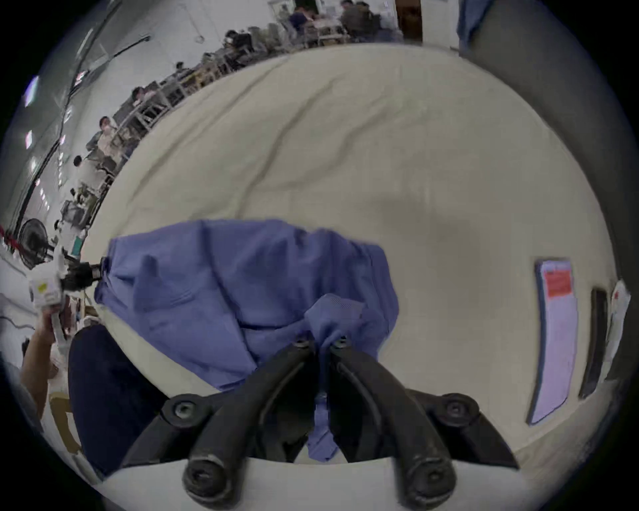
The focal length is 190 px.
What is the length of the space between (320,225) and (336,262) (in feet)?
0.211

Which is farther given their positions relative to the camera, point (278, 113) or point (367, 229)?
point (278, 113)

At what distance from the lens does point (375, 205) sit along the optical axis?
0.539 feet

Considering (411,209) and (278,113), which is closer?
(411,209)

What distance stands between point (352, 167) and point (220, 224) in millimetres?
143

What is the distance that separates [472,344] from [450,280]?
5.6cm

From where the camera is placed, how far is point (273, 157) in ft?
0.725

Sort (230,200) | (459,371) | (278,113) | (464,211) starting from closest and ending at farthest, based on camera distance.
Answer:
1. (459,371)
2. (464,211)
3. (230,200)
4. (278,113)

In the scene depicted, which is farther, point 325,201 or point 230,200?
point 230,200

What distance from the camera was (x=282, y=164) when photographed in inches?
8.30

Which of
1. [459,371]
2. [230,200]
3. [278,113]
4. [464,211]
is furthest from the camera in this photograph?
[278,113]

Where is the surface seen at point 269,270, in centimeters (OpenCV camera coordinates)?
(-3.3, 1.0, 12.1)

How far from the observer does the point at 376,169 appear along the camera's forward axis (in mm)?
180

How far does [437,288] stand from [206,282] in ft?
0.574

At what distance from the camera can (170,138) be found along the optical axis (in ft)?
1.385

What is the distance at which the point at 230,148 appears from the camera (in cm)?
26.0

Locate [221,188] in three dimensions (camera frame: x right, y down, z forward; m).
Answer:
(-0.131, -0.090, 0.222)

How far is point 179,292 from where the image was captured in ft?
0.416

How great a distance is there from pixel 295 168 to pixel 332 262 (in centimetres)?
14.3

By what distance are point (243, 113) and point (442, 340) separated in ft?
1.629

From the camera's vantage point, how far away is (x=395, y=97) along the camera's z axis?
235mm

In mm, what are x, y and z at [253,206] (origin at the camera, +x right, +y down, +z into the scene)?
(-72, -54, 195)

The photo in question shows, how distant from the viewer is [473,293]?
0.390 feet
